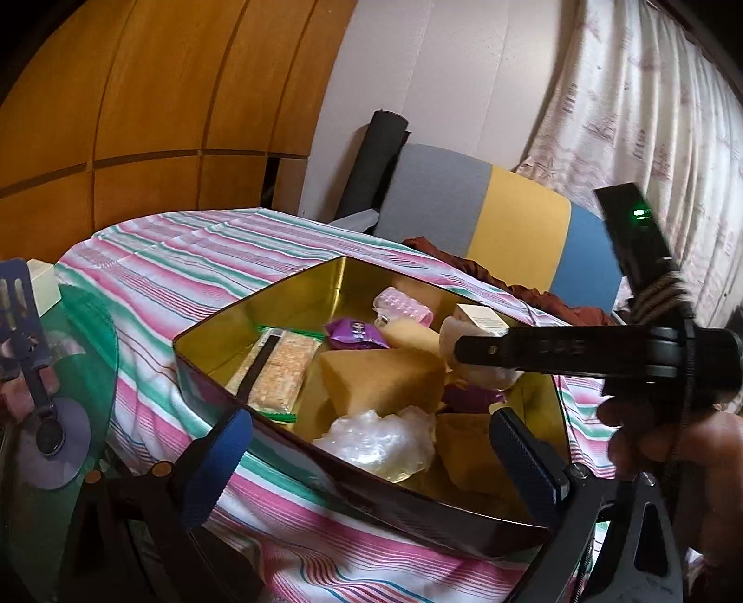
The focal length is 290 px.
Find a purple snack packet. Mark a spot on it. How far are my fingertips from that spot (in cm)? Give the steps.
Where the fingertips would meet: at (368, 398), depth ≈ 13.1 cm
Purple snack packet: at (347, 333), depth ≈ 25.1 cm
Forward = object depth - fingertip depth = 25.1 - 13.1 = 12.0 cm
Right of the fingertips ≈ -1.9 cm
Down from the fingertips ≈ -2.6 cm
Straight-line distance = √(forward² + right² + down²) = √(12.0² + (-1.9)² + (-2.6)²) = 12.4 cm
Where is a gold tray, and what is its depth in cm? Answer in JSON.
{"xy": [424, 505], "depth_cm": 11.1}
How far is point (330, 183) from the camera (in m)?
1.35
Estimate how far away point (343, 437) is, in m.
0.14
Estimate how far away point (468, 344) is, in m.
0.17
